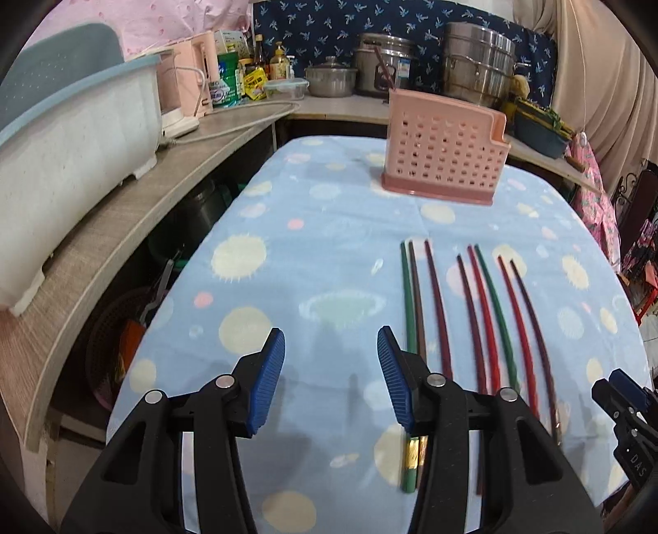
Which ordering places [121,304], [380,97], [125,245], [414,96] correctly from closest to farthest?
[125,245], [414,96], [121,304], [380,97]

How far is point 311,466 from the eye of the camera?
0.129 metres

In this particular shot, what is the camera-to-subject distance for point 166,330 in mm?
196

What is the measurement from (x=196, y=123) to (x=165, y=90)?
17.8cm

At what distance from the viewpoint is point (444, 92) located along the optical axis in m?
0.675

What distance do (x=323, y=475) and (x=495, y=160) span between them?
1.365ft

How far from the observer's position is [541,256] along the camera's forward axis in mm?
259

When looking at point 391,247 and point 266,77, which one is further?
point 266,77

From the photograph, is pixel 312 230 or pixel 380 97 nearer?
pixel 312 230

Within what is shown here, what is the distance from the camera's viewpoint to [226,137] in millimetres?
365

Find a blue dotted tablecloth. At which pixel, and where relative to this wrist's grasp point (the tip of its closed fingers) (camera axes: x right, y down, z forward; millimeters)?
(313, 263), offset (-16, -37, 123)

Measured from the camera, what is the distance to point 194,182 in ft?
0.929

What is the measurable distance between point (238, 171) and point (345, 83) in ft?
1.611

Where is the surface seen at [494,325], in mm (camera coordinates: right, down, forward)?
(156, 56, 198)

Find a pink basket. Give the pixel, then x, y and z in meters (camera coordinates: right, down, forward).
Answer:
(443, 155), at (0.155, -0.151, 0.297)

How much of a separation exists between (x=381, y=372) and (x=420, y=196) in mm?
263

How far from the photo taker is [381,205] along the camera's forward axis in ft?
1.066

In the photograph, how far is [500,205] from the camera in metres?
0.341

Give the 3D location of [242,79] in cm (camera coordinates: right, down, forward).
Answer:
(-32.9, -70.1, 71.8)
